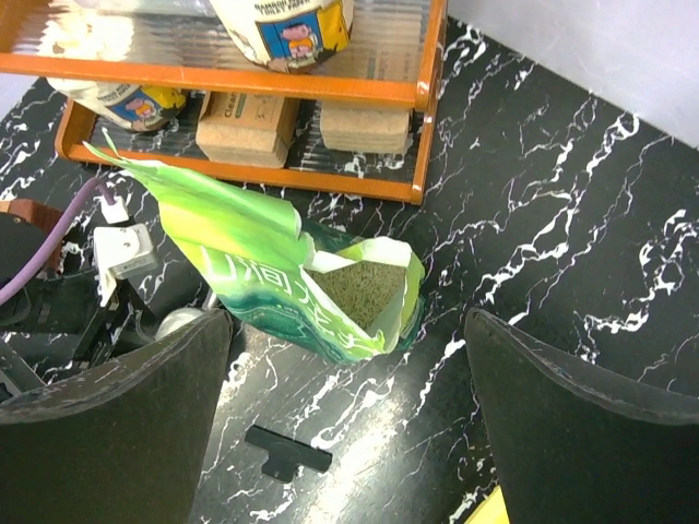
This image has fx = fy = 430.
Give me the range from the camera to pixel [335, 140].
approximately 50.0 cm
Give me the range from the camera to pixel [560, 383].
approximately 8.3 cm
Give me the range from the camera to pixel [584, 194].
approximately 48.7 cm
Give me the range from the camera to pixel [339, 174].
approximately 53.5 cm
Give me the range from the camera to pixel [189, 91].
approximately 58.1 cm
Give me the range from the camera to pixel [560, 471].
approximately 8.3 cm
